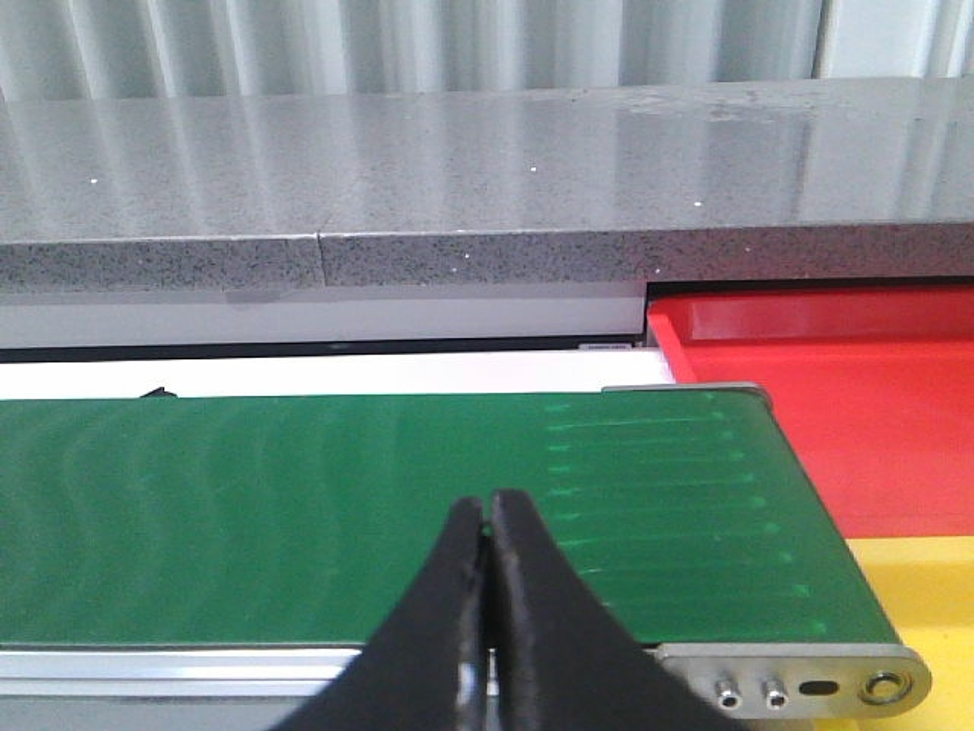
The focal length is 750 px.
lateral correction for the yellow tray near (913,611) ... right
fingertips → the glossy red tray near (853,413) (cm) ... 41.2
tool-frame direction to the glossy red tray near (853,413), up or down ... down
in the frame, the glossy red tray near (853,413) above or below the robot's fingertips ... above
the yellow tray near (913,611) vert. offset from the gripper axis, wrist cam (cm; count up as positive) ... -14.2
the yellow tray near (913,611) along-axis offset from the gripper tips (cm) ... 15.9
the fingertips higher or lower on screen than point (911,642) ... higher
